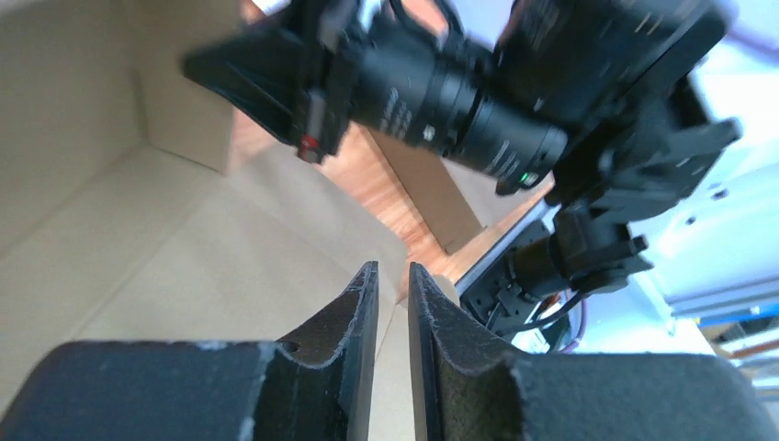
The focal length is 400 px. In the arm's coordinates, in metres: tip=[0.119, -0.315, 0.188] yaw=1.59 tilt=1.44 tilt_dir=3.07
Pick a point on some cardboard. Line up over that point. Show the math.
Cardboard: at (163, 250)
Where the gripper would land: (260, 352)
Error right in the image ≈ -0.076 m
Error up in the image ≈ 0.057 m
Image right, in the arm's axes = (cos(yaw), sin(yaw)) = (cos(1.59), sin(1.59)) = (-0.019, 1.000)
Image up, in the arm's axes = (-sin(yaw), cos(yaw)) = (-1.000, -0.019)
Move = error right × image right + error up × image up = -0.076 × (-0.019, 1.000) + 0.057 × (-1.000, -0.019) = (-0.056, -0.077) m
Goal = tip + move = (0.119, -0.315) + (-0.056, -0.077) = (0.063, -0.392) m
Distance to move = √((-0.056)² + (-0.077)²) = 0.095 m
Already lined up (within 0.02 m)? 0.095 ≥ 0.02, so no
